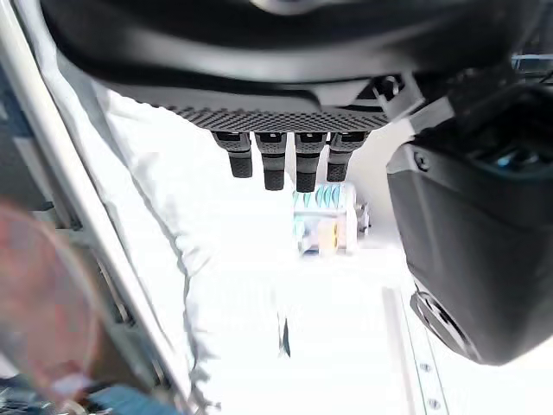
Seen from the camera, the point at (109, 125) lies at a depth of 36 centimetres.
The point at (197, 237) appears at a camera distance of 49 centimetres.
Along the camera's viewing axis, the point at (174, 350) is 54 centimetres out.
